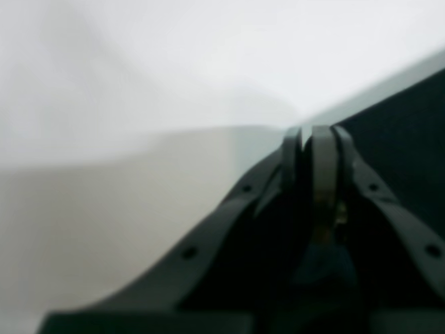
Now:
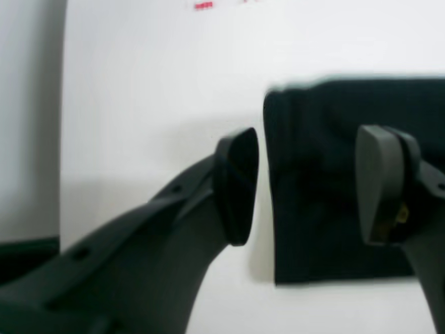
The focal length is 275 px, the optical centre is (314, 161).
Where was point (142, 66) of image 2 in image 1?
out of view
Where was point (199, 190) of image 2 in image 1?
on the gripper
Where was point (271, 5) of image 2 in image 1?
out of view
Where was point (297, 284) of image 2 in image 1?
out of view
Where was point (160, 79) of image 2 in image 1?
out of view
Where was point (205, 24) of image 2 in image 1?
out of view
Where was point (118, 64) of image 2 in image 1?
out of view
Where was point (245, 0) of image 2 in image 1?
out of view
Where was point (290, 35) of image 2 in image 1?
out of view
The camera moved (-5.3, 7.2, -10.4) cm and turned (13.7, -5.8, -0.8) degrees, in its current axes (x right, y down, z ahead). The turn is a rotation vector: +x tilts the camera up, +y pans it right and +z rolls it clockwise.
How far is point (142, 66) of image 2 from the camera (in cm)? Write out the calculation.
In image 1: out of view, so can't triangulate
Depth ≈ 27.3 cm
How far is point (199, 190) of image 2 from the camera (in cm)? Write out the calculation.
In image 1: it moves with the camera, so can't triangulate
Depth ≈ 8.3 cm
